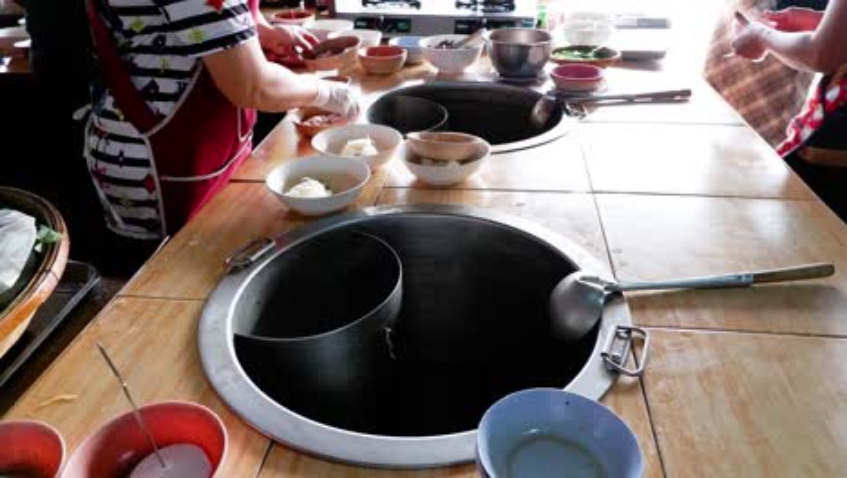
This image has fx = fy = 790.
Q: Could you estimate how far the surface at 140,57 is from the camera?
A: 145.2 centimetres
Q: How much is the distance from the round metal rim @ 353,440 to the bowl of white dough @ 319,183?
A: 57.2 centimetres
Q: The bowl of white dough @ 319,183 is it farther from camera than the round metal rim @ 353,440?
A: yes
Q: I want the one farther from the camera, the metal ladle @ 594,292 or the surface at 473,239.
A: the surface at 473,239
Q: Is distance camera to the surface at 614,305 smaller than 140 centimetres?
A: yes
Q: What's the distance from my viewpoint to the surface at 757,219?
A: 129.9 centimetres
